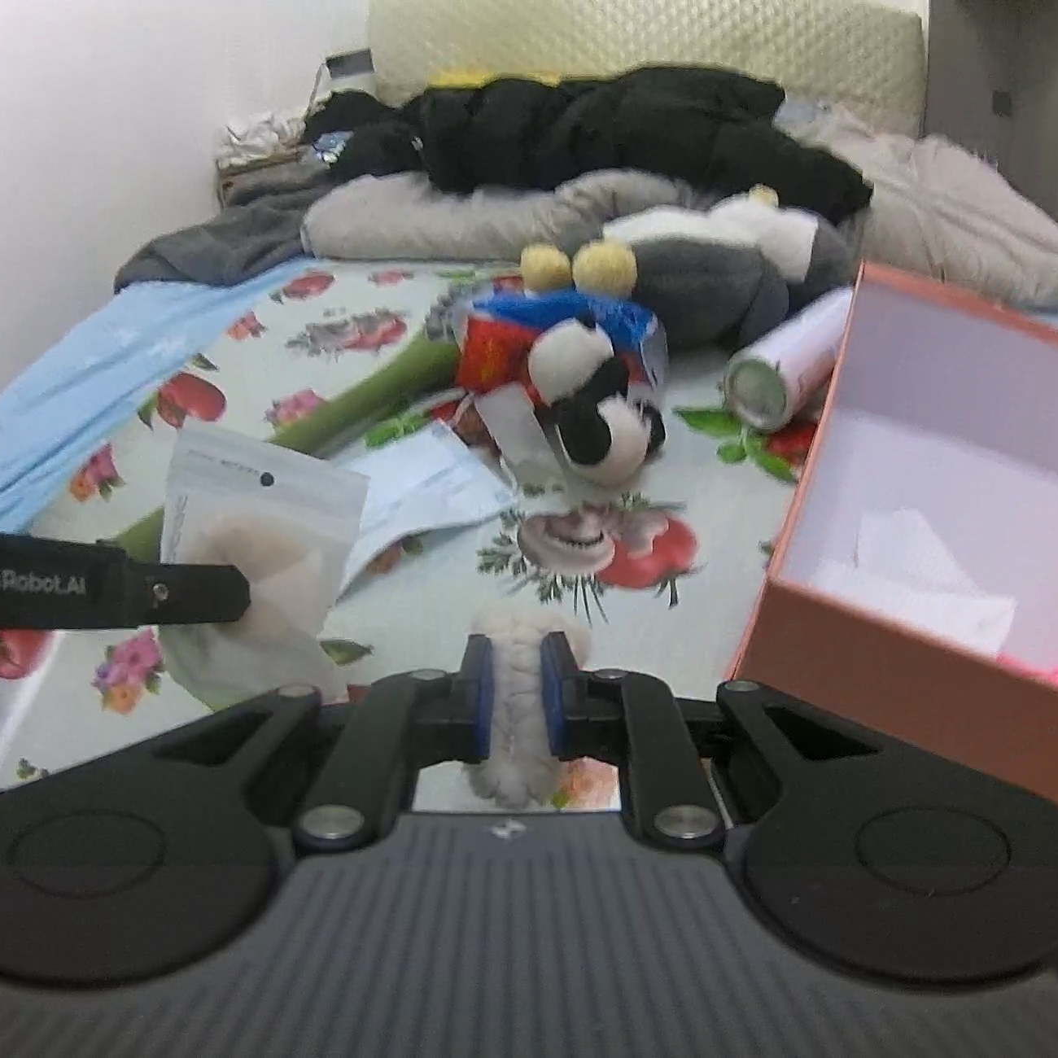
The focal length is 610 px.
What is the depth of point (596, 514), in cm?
36.5
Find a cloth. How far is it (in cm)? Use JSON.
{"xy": [697, 126], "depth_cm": 56.9}
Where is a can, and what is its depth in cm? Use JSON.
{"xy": [775, 376], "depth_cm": 38.7}
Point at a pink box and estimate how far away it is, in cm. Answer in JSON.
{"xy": [973, 417], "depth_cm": 36.4}
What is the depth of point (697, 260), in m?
0.416
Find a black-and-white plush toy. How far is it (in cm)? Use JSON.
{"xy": [607, 431], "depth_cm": 34.7}
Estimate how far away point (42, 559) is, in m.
0.092
